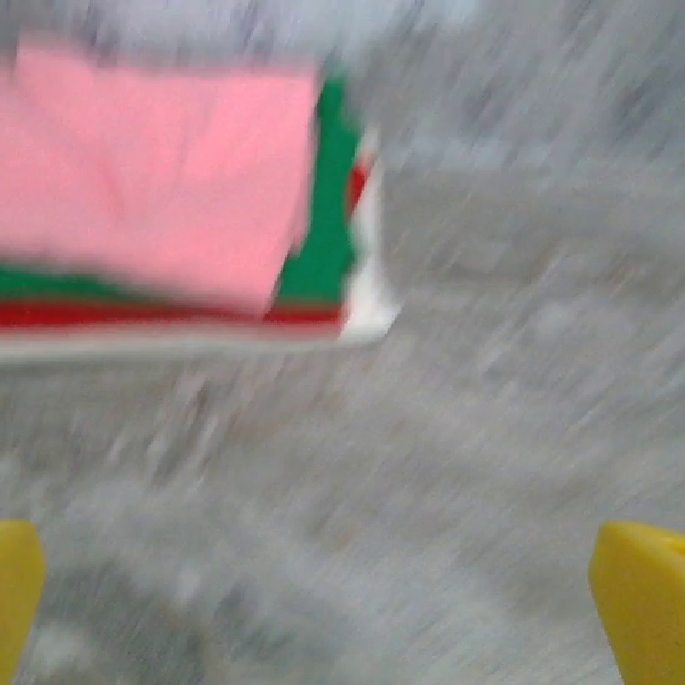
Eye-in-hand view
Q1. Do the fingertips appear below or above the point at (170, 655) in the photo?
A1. Above.

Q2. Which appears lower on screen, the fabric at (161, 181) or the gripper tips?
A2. The gripper tips.

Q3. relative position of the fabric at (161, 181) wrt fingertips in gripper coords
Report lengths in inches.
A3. Left 3.5 in, then up 0.6 in, then forward 10.5 in.

